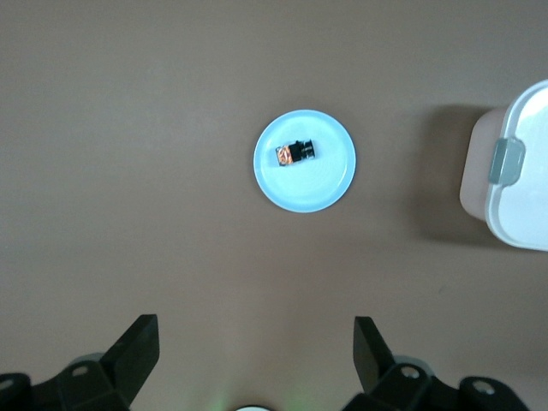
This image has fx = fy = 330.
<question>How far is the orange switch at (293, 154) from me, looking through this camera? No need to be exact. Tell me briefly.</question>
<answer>The camera sees the orange switch at (293, 154) at a depth of 59 centimetres.</answer>
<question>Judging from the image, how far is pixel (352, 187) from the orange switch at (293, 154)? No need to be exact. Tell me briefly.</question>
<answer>The orange switch at (293, 154) lies at a distance from pixel (352, 187) of about 13 centimetres.</answer>
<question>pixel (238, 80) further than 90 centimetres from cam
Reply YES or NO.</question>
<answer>NO</answer>
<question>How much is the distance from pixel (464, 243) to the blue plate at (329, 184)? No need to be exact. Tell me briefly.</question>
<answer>The straight-line distance between pixel (464, 243) and the blue plate at (329, 184) is 29 centimetres.</answer>
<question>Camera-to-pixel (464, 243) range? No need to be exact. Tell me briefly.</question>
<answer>Pixel (464, 243) lies at roughly 64 centimetres from the camera.</answer>
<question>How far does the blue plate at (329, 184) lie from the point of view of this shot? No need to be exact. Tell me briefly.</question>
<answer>The camera is separated from the blue plate at (329, 184) by 62 centimetres.</answer>
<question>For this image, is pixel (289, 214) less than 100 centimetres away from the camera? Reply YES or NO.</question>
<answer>YES</answer>
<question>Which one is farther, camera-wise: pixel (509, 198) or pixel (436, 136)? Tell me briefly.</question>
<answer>Of pixel (509, 198) and pixel (436, 136), the one sitting further away is pixel (436, 136).</answer>
